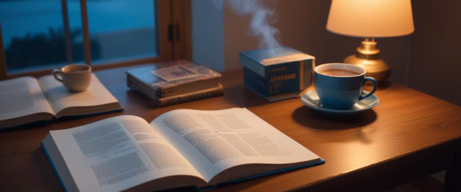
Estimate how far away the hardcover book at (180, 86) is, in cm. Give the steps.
Edges: (132, 90), (221, 73)
Real span ≈ 25.1 cm
Span in the image = √((221 - 132)² + (90 - 73)²) = 91 px
Focal length ≈ 430 px
Depth = focal length · real span / span in the image = 430 · 25.1 / 91 = 118.6 cm
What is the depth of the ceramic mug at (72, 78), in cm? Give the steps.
Edges: (52, 75), (92, 75)
Real span ≈ 10.4 cm
Span in the image = 92 - 52 = 40 px
Depth = focal length · real span / span in the image = 430 · 10.4 / 40 = 111.8 cm
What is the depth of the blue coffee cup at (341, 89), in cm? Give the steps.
Edges: (314, 86), (377, 86)
Real span ≈ 15.1 cm
Span in the image = 377 - 314 = 63 px
Depth = focal length · real span / span in the image = 430 · 15.1 / 63 = 103.1 cm
